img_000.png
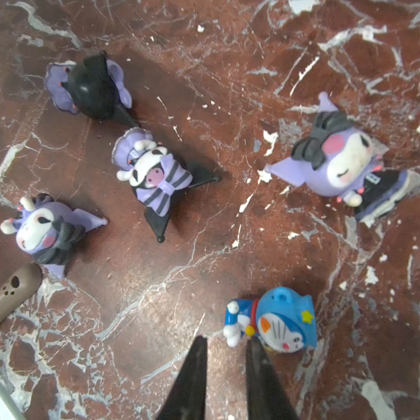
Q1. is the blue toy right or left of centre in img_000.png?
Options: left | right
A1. right

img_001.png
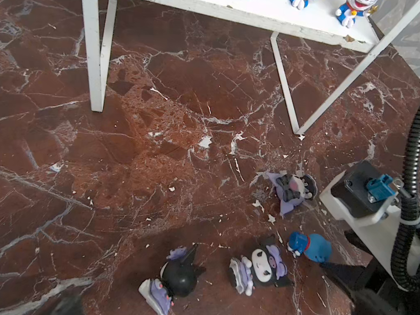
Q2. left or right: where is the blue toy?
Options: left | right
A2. right

